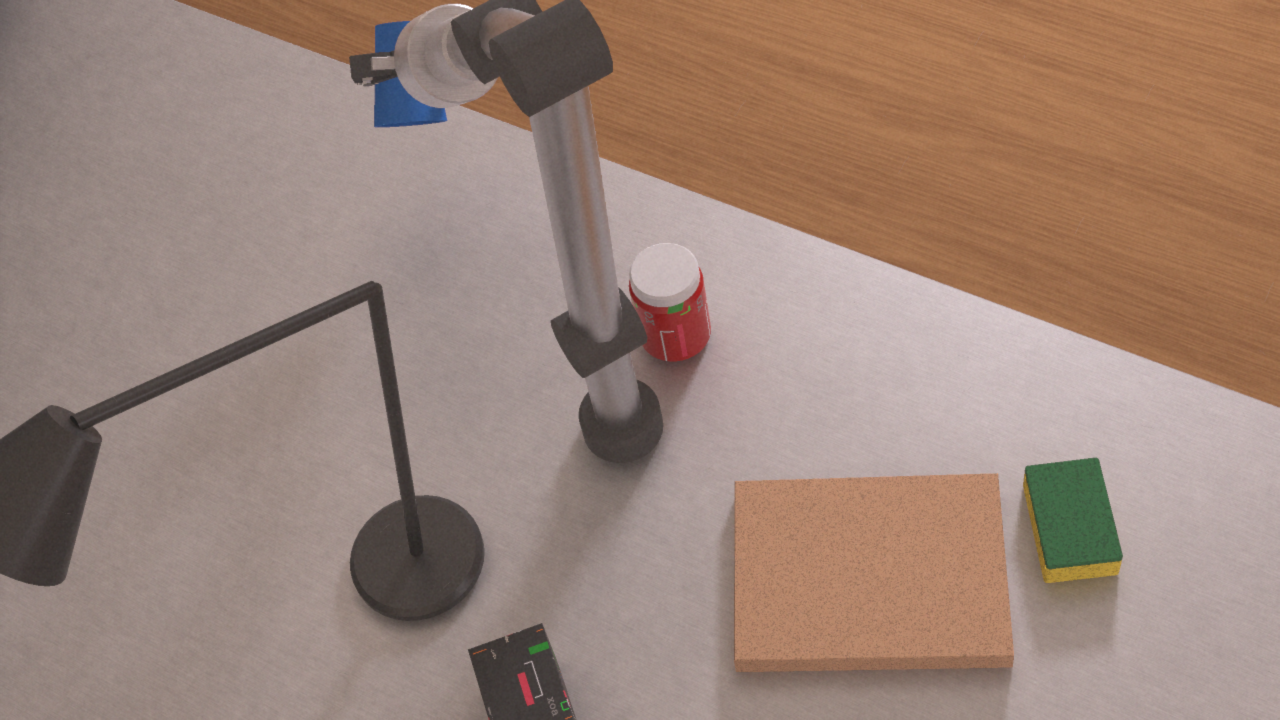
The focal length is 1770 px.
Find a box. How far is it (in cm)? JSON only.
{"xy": [870, 574], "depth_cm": 145.6}
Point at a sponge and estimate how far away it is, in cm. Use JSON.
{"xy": [1072, 520], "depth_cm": 145.1}
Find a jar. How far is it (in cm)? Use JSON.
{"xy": [670, 301], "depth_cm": 154.0}
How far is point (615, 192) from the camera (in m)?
1.738
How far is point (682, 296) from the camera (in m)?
1.541
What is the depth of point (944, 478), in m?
1.496
